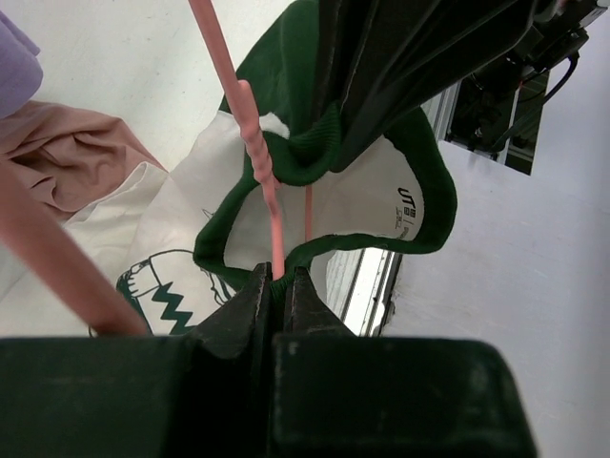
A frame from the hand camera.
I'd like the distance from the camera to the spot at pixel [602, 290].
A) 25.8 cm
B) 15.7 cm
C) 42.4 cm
C
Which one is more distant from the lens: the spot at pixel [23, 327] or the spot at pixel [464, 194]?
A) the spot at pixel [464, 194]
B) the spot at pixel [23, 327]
A
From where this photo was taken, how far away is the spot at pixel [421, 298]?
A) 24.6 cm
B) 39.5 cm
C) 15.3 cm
B
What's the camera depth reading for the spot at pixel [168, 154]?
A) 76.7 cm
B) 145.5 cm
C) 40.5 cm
C
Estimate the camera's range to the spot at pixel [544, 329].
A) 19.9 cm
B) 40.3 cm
B
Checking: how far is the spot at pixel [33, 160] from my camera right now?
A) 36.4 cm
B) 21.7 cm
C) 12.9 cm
A
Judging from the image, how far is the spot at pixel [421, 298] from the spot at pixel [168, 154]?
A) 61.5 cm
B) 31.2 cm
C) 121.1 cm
B
